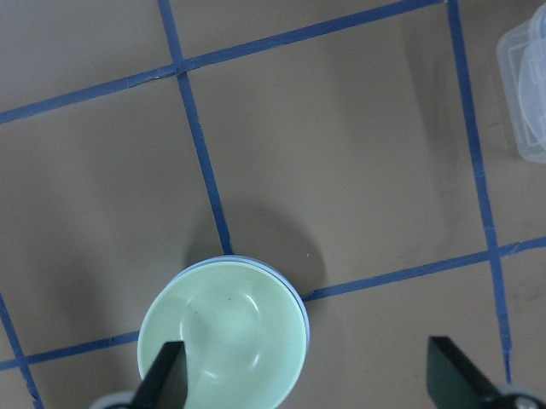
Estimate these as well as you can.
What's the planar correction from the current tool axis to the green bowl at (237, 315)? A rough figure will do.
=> left: 5 cm, down: 7 cm
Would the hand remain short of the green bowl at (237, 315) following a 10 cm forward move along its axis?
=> yes
